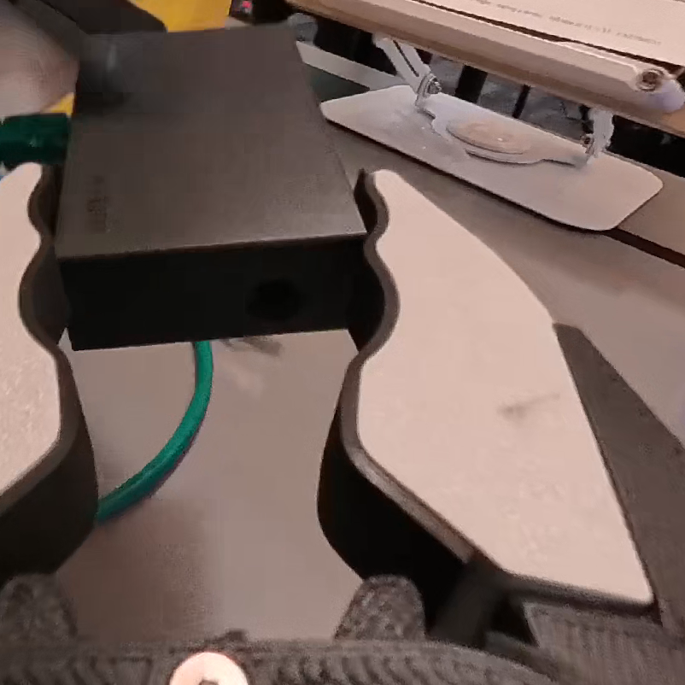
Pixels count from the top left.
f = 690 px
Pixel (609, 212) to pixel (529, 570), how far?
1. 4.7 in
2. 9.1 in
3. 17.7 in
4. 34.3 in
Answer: 3. 17.7 in
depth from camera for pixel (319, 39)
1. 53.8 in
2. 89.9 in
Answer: 2. 89.9 in
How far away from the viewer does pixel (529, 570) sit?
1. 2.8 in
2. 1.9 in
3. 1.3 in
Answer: 1. 2.8 in
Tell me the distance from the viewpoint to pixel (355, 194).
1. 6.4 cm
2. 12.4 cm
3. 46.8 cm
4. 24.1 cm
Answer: 2. 12.4 cm
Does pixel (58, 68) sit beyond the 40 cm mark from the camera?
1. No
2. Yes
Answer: 1. No
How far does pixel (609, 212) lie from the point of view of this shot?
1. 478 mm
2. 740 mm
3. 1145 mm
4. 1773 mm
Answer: 1. 478 mm
